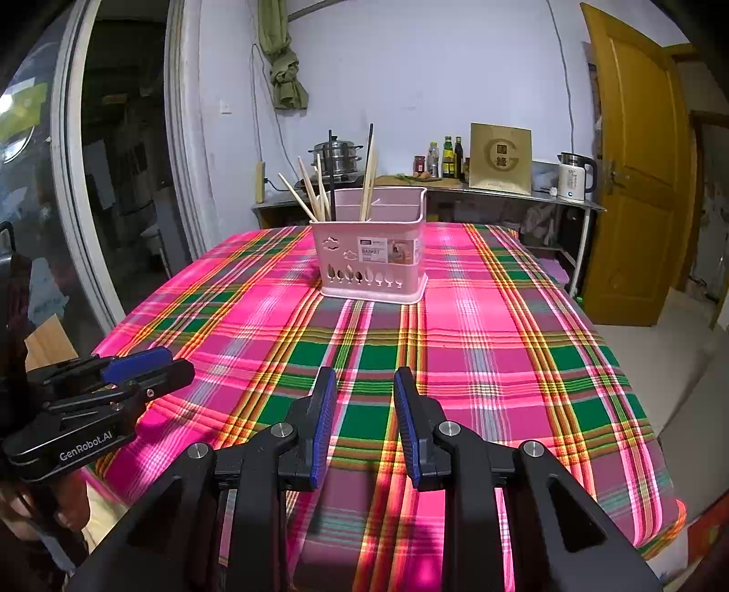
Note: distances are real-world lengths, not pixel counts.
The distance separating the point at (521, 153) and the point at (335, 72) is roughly 122.7 cm.
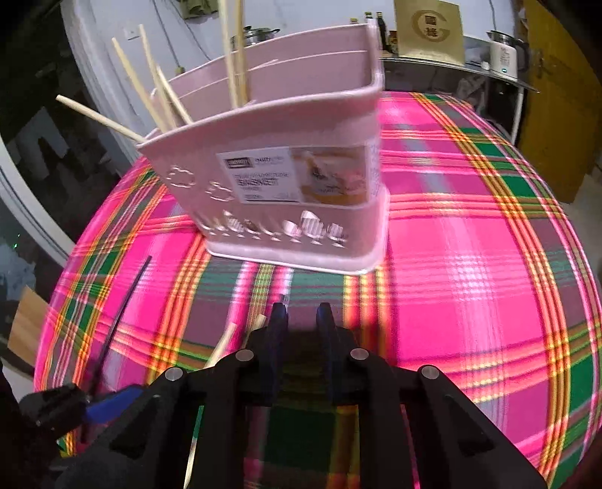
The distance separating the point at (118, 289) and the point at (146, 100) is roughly 19.2 cm.
